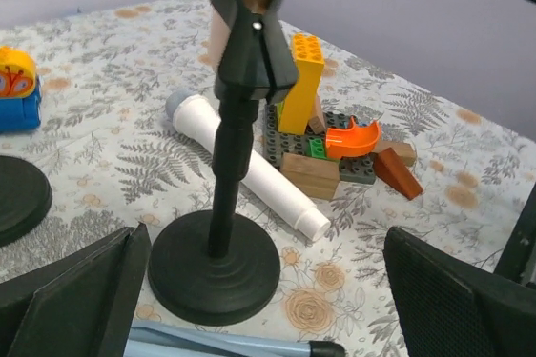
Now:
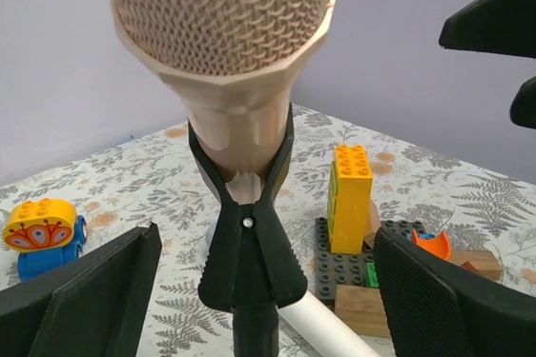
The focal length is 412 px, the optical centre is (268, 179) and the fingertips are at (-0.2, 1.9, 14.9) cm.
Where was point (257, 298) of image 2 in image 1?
[262, 87]
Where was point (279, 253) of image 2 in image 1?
[279, 59]
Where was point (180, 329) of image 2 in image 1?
[142, 180]
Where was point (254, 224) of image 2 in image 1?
[262, 27]
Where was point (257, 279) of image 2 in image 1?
[262, 71]
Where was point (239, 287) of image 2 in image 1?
[248, 73]
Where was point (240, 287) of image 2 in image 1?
[249, 73]
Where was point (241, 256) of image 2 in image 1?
[251, 51]
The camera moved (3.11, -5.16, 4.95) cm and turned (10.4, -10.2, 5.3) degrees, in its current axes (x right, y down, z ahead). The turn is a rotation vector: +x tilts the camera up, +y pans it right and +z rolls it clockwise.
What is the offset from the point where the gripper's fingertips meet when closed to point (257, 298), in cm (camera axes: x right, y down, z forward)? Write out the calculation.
In image 1: (262, 87)
Lens distortion: small
Without the rotation = (262, 87) rotated by (-10.4, 10.2, -5.3) degrees = (330, 160)
Parallax in y = 160 - 298 = -138 px
Pixels from centre = 160 - 179 = -19 px
Depth = (focal length * move down - pixels from centre * move ahead) / parallax = (412 * (-5.16) - (-19) * 4.95) / (-138) = (-2125.92 - (-94.05)) / (-138) = -2031.87 / (-138) = 14.7 cm
Right of the camera = (x - centre x) * depth / focal length = (257 - 268) * 14.7 / 412 = -0.4 cm
Down from the camera = (y - centre y) * depth / focal length = (298 - 179) * 14.7 / 412 = 4.2 cm
From the fingertips = (right, down, depth) - fingertips = (-0.4, 4.2, 14.7) - (-0.2, 1.9, 14.9) = (-0.2, 2.3, -0.2) cm
Between the fingers? maybe
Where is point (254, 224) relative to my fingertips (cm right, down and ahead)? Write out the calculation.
In image 1: (262, 27)
Lens distortion: small
Without the rotation = (262, 27) rotated by (-10.4, 10.2, -5.3) degrees = (324, 104)
Parallax in y = 104 - 224 = -120 px
Pixels from centre = 104 - 179 = -75 px
Depth = (focal length * move down - pixels from centre * move ahead) / parallax = (412 * (-5.16) - (-75) * 4.95) / (-120) = (-2125.92 - (-371.25)) / (-120) = -1754.67 / (-120) = 14.6 cm
Right of the camera = (x - centre x) * depth / focal length = (254 - 268) * 14.6 / 412 = -0.5 cm
Down from the camera = (y - centre y) * depth / focal length = (224 - 179) * 14.6 / 412 = 1.6 cm
From the fingertips = (right, down, depth) - fingertips = (-0.5, 1.6, 14.6) - (-0.2, 1.9, 14.9) = (-0.3, -0.3, -0.3) cm
Between the fingers? yes
